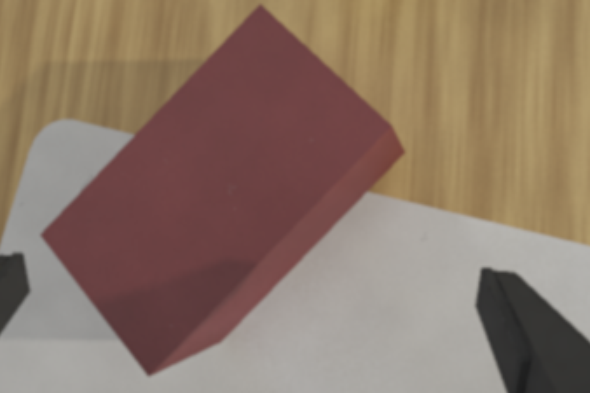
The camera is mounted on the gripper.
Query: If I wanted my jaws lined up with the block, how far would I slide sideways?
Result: Left 1.2 cm.
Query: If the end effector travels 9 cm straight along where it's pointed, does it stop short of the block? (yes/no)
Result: No.
